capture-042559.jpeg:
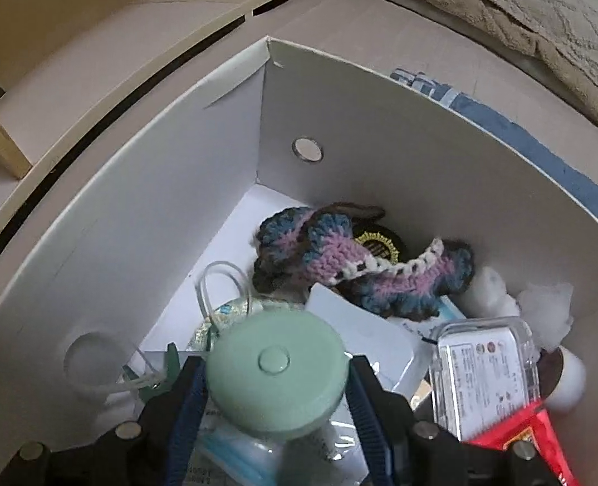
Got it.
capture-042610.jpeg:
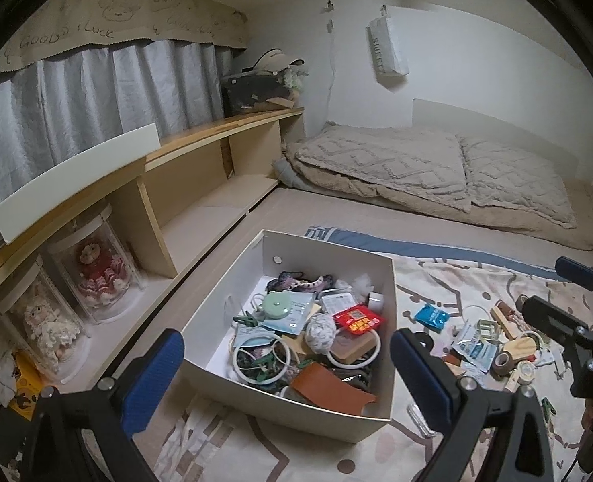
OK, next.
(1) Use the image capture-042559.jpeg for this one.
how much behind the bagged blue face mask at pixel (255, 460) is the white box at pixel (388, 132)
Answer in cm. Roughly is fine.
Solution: 5cm.
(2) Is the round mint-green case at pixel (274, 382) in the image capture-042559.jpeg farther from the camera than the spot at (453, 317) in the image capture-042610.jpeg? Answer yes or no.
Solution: No.
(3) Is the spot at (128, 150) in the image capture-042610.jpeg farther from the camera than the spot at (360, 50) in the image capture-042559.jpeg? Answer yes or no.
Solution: No.
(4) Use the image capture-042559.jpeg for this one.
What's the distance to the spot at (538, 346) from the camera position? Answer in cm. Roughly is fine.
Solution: 17cm.
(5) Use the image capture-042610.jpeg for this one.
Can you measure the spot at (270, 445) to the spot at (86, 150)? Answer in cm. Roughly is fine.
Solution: 48cm.
